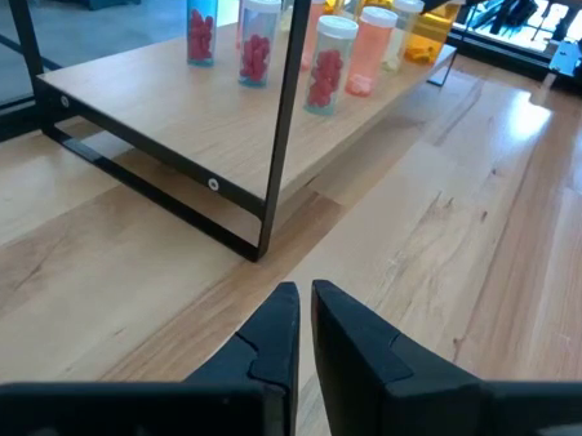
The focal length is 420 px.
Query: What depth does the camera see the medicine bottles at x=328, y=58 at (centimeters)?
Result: About 26.3 centimeters.
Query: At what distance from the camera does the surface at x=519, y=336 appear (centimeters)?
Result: About 23.9 centimeters.
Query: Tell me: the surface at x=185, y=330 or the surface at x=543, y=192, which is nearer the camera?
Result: The surface at x=185, y=330.
